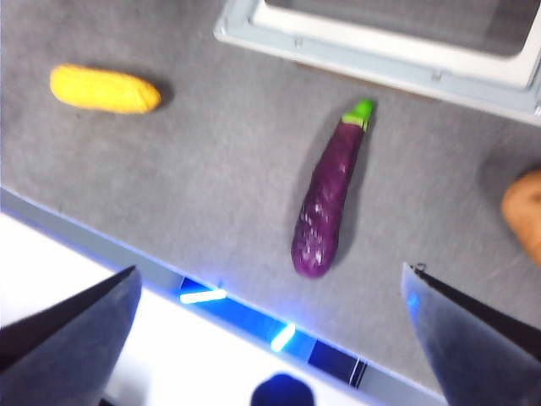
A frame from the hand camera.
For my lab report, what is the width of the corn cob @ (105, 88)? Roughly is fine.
That'd be about 4 centimeters.
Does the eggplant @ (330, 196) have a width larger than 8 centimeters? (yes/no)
No
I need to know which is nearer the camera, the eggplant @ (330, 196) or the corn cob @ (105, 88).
The eggplant is closer to the camera.
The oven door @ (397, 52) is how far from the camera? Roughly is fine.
31 centimeters.
